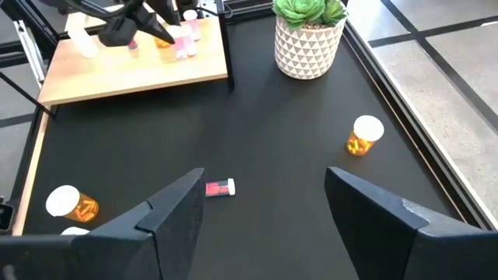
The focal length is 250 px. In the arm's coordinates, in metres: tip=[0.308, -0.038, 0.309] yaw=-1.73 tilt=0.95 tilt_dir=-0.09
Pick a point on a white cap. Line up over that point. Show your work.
White cap: pixel (63, 199)
Spot straight below the gripper: (274, 268)
Error right in the picture ≈ -0.308 m
Error up in the picture ≈ 0.084 m
Picture right, in the arm's axes = (cos(yaw), sin(yaw)) = (cos(-1.73), sin(-1.73)) = (-0.159, -0.987)
Picture up, in the arm's axes = (-sin(yaw), cos(yaw)) = (0.987, -0.159)
Move = error right × picture right + error up × picture up = -0.308 × (-0.159, -0.987) + 0.084 × (0.987, -0.159) = (0.132, 0.291) m
Target = tip + move = (0.308, -0.038) + (0.132, 0.291) = (0.440, 0.253) m
Length of the move = √(0.132² + 0.291²) = 0.320 m
Lined up to begin with (within 0.02 m)? 0.320 ≥ 0.02, so no
